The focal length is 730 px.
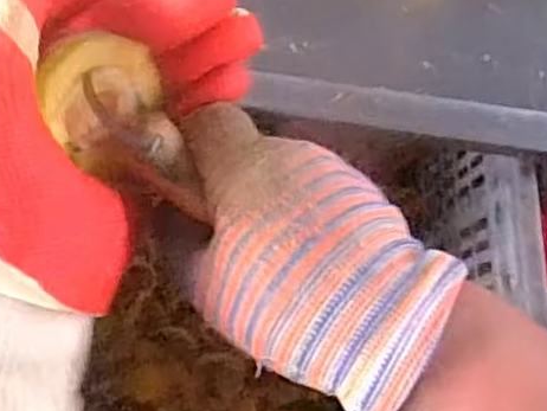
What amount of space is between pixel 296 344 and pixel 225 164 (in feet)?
0.216

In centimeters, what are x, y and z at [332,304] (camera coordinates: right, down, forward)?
(1.9, 3.2, 25.1)

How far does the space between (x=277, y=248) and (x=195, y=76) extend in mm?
75

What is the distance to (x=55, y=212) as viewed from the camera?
9.51 inches

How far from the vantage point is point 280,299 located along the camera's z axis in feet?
0.824

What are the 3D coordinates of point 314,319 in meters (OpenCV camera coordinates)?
(0.013, 0.037, 0.252)

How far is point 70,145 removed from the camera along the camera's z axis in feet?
0.872

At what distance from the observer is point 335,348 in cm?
25.2

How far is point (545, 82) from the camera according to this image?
0.424 metres

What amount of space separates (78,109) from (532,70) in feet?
0.915

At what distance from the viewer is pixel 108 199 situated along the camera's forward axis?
10.18 inches

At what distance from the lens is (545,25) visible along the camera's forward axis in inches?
17.15

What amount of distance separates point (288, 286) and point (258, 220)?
0.078 ft

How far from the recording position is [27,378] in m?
0.243

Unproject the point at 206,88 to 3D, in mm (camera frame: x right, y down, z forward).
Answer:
(-26, -45, 277)

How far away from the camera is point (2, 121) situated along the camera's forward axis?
0.228 metres
